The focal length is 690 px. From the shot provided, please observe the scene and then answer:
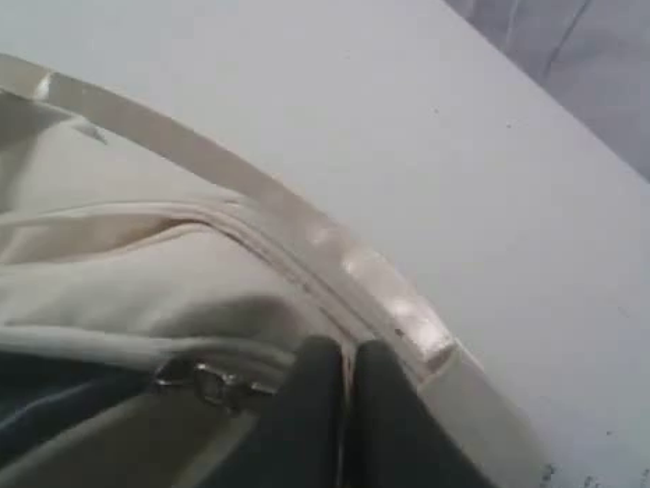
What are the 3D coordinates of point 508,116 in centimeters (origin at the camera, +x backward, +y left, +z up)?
(-40.3, -10.9, 7.6)

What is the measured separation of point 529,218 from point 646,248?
0.07 m

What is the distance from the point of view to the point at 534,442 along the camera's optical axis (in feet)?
1.06

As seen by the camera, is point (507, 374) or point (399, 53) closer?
point (507, 374)

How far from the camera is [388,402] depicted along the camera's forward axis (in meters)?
0.10

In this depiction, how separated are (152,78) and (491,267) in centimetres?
22.0

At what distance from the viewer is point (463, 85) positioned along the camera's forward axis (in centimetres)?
41.1

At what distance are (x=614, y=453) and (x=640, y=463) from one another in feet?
0.04

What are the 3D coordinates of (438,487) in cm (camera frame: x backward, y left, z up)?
(-7.6, -1.2, -2.6)

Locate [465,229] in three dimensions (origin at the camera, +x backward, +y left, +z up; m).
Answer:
(-0.370, -0.076, 0.008)

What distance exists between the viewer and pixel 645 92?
0.45m

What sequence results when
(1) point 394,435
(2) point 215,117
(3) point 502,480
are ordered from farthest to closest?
(2) point 215,117 → (3) point 502,480 → (1) point 394,435

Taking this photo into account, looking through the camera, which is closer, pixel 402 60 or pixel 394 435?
pixel 394 435

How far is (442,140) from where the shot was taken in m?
0.39

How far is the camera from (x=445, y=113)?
1.317 ft

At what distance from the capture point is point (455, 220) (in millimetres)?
371

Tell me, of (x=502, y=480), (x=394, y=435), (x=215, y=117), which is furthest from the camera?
(x=215, y=117)

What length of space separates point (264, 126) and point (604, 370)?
0.727 feet

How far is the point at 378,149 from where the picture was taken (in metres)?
0.39

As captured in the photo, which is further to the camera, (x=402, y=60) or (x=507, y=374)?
(x=402, y=60)

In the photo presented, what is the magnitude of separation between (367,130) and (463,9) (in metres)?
0.19

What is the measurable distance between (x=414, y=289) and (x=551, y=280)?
0.242ft

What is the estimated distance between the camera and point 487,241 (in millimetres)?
368
